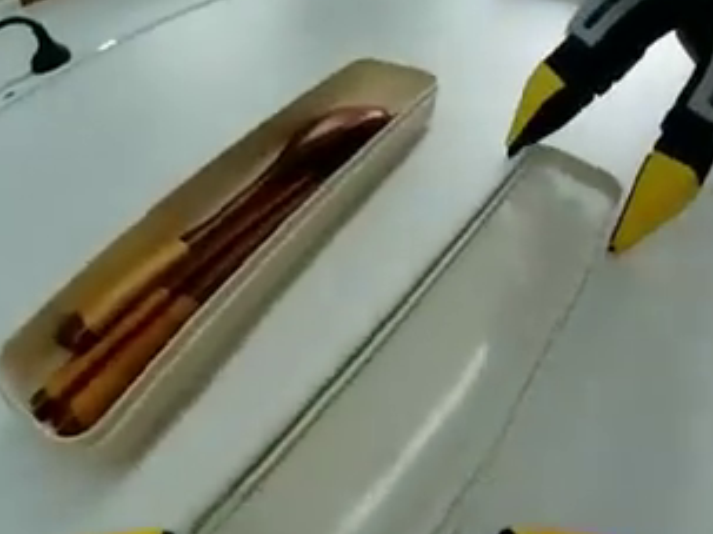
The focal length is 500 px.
How far back from the lens is pixel (540, 52)?
Around 14.1 inches.
Which of pixel (307, 205) or pixel (464, 48) is the shorter distance from the camera?
Pretty sure it's pixel (307, 205).
Estimate the true distance between pixel (38, 78) and pixel (540, 52).
Estimated: 16.1 inches.
